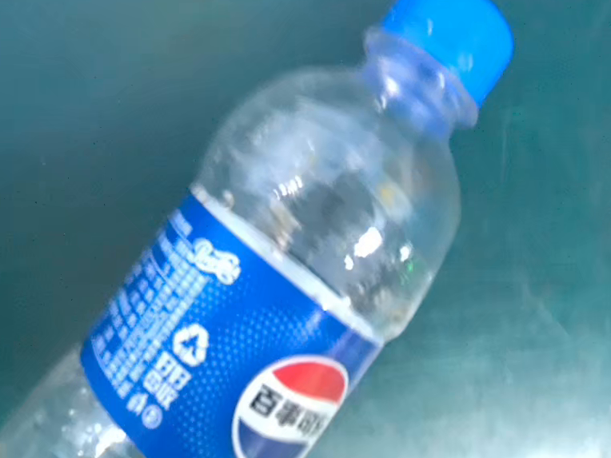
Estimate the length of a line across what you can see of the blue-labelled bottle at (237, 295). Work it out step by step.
True size ≈ 5.0 cm
Edge pixels: (153, 240), (360, 376)
Size in pixels = sqrt((360 - 153)^2 + (376 - 240)^2) = 248 px
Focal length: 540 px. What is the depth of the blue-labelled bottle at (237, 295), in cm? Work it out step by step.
Distance from the camera = focal length * true size / size in pixels = 540 * 5.0 / 248 = 10.9 cm
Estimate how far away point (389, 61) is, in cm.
11.9
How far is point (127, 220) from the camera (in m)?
0.16
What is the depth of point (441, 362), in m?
0.15
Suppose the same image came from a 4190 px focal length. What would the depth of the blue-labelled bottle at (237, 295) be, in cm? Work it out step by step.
Distance from the camera = focal length * true size / size in pixels = 4190 * 5.0 / 248 = 84.5 cm
